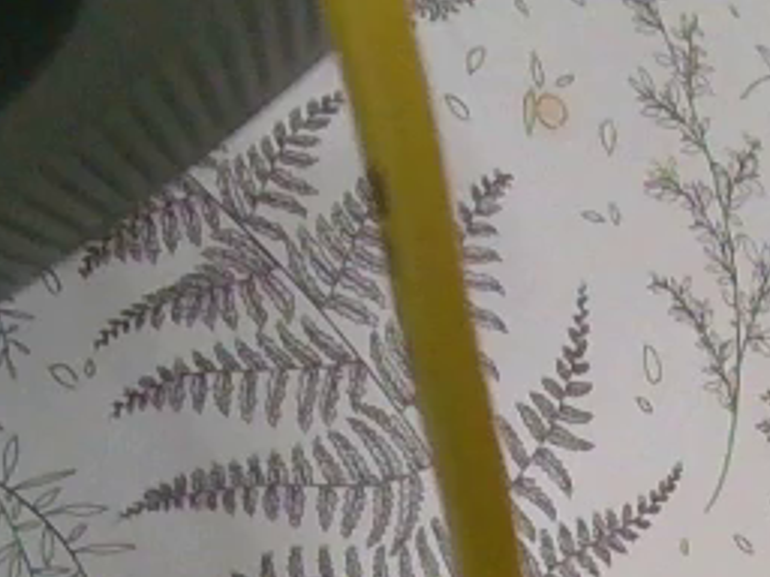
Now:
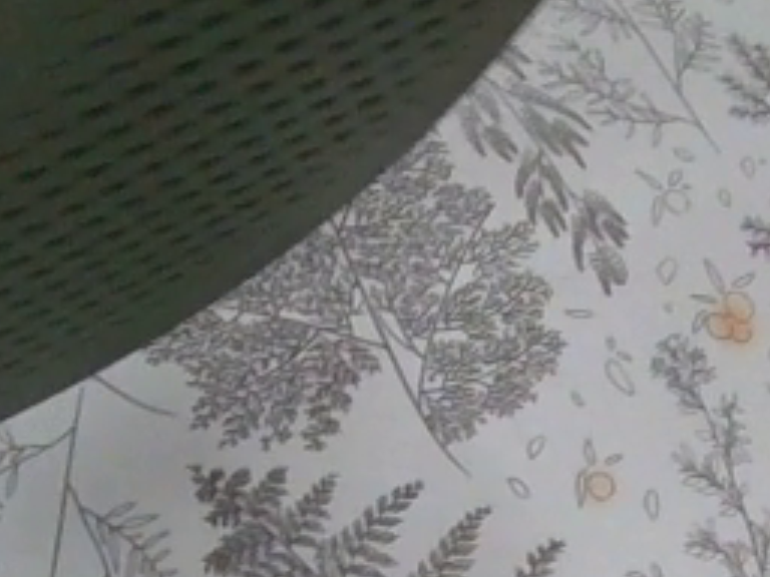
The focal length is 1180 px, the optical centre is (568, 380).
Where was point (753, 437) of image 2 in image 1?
[715, 65]
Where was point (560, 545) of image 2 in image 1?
[508, 178]
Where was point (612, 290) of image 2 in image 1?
out of view
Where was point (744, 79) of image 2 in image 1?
out of view
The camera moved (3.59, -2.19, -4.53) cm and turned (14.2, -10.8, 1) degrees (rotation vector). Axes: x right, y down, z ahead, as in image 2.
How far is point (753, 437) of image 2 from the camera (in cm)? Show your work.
In image 1: (715, 65)
Lens distortion: small
With the camera's turn undone = (715, 65) rotated by (-14.2, 10.8, -1) degrees = (938, 354)
Parallax in x = 938 - 753 = 185 px
Pixels from centre = 938 - 568 = 370 px
Depth = (focal length * move right - pixels from centre * move ahead) / parallax = (1180 * 3.59 - 370 * (-4.53)) / 185 = (4236.2 - (-1676.1)) / 185 = 5912.3 / 185 = 32.0 cm
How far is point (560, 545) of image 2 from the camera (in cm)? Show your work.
In image 1: (508, 178)
Lens distortion: small
With the camera's turn undone = (508, 178) rotated by (-14.2, 10.8, -1) degrees = (731, 472)
Parallax in x = 731 - 560 = 171 px
Pixels from centre = 731 - 568 = 163 px
Depth = (focal length * move right - pixels from centre * move ahead) / parallax = (1180 * 3.59 - 163 * (-4.53)) / 171 = (4236.2 - (-738.39)) / 171 = 4974.59 / 171 = 29.1 cm
